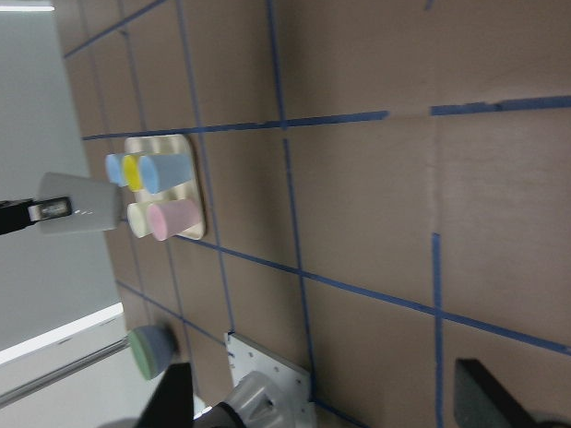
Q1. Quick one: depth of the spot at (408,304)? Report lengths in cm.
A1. From the lens, the spot at (408,304) is about 54.8cm away.

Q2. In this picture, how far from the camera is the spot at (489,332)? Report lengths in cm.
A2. In camera coordinates, the spot at (489,332) has a depth of 47.5cm.

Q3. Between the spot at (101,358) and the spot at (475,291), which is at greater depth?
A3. Looking at the spot at (101,358) and the spot at (475,291), the one further back is the spot at (101,358).

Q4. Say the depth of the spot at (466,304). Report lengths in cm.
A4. The range from the camera to the spot at (466,304) is 48.7cm.

